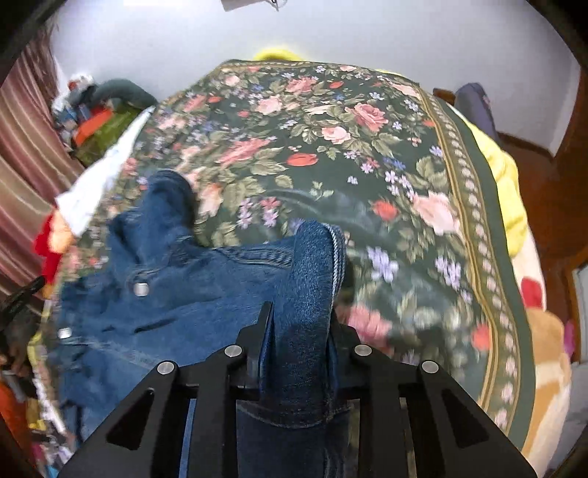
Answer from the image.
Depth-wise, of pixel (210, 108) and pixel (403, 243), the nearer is pixel (403, 243).
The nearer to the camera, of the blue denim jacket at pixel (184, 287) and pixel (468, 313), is pixel (468, 313).
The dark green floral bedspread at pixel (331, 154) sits 20.9 cm from the camera.
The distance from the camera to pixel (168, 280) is 17.6 cm.
